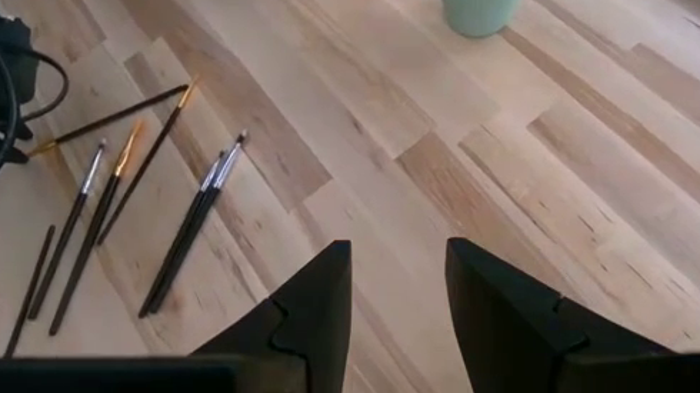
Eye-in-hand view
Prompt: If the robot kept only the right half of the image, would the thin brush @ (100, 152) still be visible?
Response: no

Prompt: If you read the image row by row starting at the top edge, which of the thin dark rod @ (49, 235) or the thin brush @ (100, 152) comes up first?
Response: the thin brush

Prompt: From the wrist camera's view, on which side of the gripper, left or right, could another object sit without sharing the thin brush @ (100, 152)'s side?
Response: right

